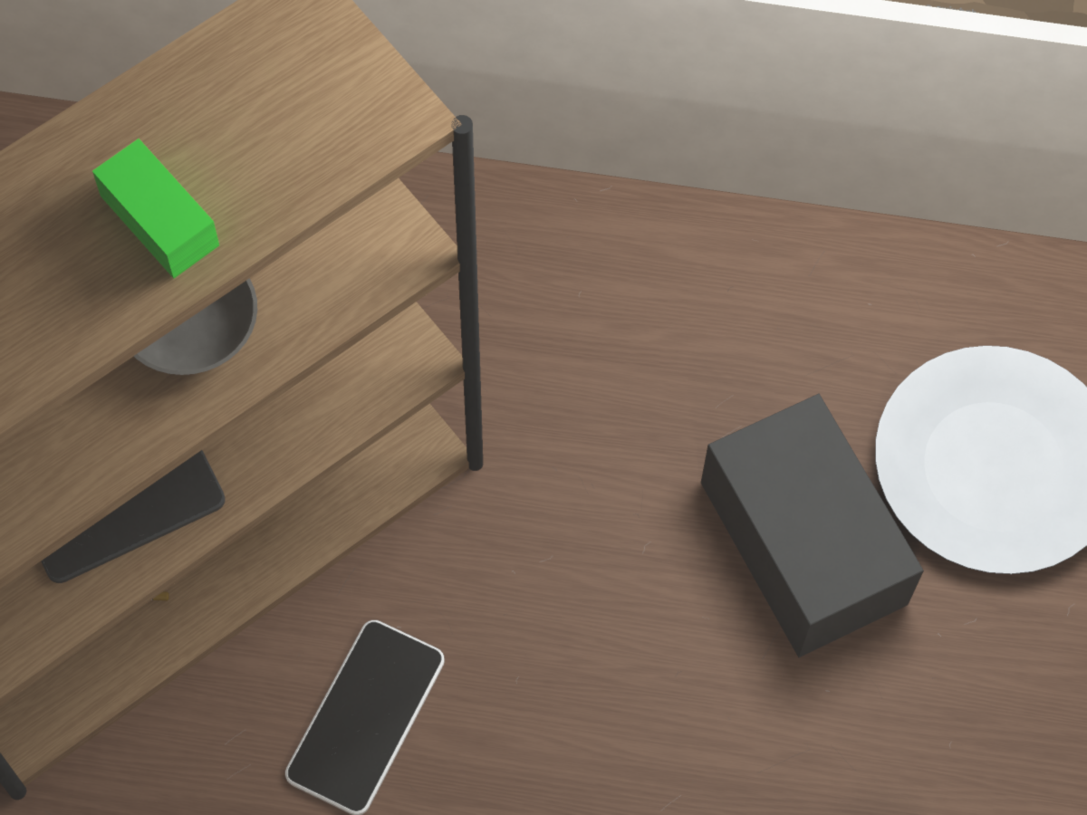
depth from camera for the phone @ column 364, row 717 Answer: 2.07 m
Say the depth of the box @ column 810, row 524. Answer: 2.05 m
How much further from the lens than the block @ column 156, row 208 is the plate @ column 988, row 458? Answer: 0.62 m
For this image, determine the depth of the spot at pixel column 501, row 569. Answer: 2.13 m
